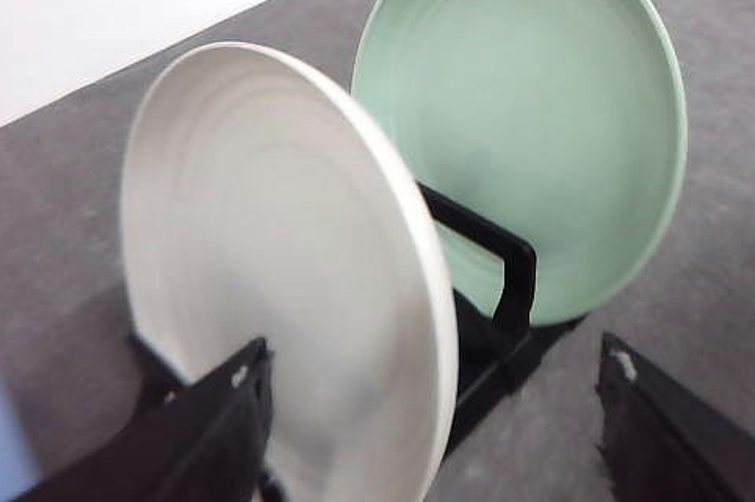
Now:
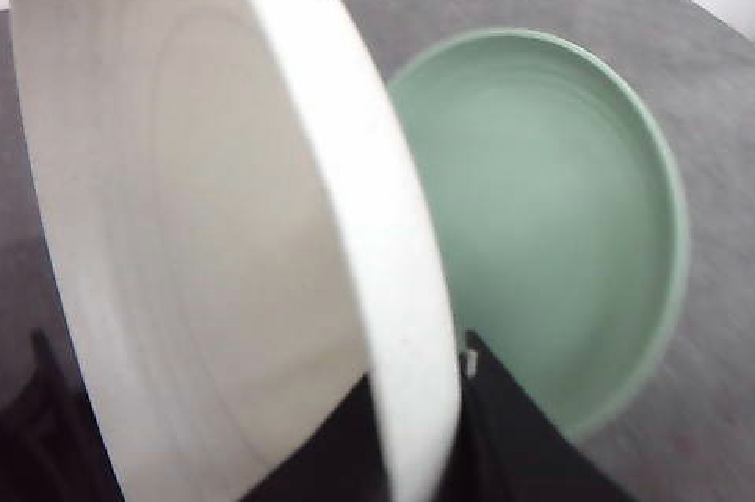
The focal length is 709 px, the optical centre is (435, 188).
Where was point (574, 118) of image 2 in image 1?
out of view
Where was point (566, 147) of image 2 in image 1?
[545, 17]
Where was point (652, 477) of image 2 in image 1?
[742, 300]
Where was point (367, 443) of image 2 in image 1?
on the gripper
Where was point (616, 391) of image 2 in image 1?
[669, 206]
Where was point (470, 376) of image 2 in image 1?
on the gripper
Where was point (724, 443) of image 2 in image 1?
out of view
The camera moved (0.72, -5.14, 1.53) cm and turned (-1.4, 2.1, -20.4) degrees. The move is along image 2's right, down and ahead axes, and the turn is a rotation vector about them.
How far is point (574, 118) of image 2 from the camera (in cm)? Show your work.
Same point in image 1: out of view, so can't triangulate
Depth by eye ≈ 33.2 cm
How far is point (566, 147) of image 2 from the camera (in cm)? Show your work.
Same point in image 1: (545, 17)
Lens distortion: small
Corrected for the turn = (545, 17) rotated by (1.4, -2.1, 20.4) degrees = (575, 45)
Disparity in y = 45 - 147 = -102 px
Pixels from centre = 45 - 188 = -143 px
Depth = (focal length * move down - pixels from centre * move ahead) / disparity = (709 * (-5.14) - (-143) * 1.53) / (-102) = (-3644.26 - (-218.79)) / (-102) = -3425.47 / (-102) = 33.6 cm
